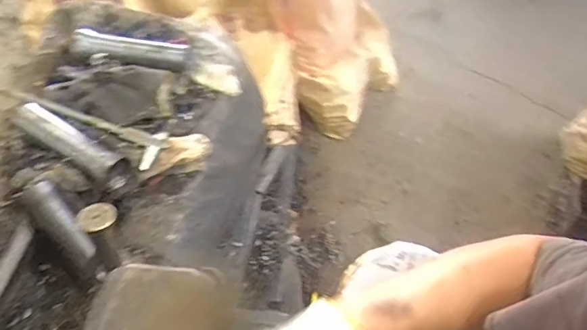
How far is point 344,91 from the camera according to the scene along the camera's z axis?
7.055 ft

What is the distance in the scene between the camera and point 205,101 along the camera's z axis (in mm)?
872

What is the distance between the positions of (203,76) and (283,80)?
618 mm

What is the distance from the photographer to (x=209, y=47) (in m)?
1.030

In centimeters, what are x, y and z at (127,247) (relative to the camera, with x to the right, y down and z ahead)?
(-23.2, 11.6, 69.8)

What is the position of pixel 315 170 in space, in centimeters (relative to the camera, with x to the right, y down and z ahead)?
(8.2, 2.1, 185.9)

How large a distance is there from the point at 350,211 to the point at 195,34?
99.6cm

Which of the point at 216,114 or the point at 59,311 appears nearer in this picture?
the point at 59,311

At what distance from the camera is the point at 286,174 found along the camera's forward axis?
123.4 cm

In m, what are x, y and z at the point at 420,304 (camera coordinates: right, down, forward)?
(0.095, 0.105, 0.375)

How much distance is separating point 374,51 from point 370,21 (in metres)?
0.215

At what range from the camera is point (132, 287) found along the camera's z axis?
1.709 ft

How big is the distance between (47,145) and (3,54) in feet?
5.964

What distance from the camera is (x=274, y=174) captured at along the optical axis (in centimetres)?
118.8

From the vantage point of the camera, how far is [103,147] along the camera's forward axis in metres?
0.754

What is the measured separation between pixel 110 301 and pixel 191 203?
260 millimetres

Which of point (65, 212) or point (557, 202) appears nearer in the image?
point (65, 212)

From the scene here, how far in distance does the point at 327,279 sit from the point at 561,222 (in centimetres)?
104.3

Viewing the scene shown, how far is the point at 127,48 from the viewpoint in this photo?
0.827 meters

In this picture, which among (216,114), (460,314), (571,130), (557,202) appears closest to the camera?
(460,314)

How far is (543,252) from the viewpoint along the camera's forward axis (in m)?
0.405

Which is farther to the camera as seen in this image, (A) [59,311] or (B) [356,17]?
(B) [356,17]

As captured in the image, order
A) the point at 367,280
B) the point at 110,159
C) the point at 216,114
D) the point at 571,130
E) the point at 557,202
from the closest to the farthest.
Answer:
the point at 110,159 < the point at 216,114 < the point at 367,280 < the point at 571,130 < the point at 557,202
